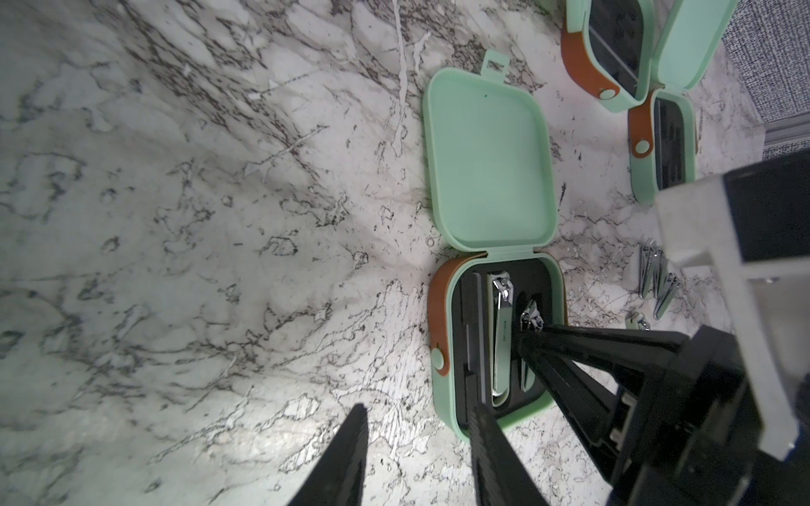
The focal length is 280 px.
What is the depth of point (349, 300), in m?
0.15
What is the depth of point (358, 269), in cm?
15.1
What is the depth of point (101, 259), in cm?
10.4
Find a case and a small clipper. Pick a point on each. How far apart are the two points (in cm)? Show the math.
Case: pixel (485, 122), depth ≈ 19.1 cm
Small clipper: pixel (499, 287), depth ≈ 17.9 cm
Gap across the image ≈ 10.4 cm
Depth gap = 19.1 - 17.9 = 1.2 cm
Straight-line distance = √(gap across the image² + depth gap²) = √(10.4² + 1.2²) = 10.5 cm
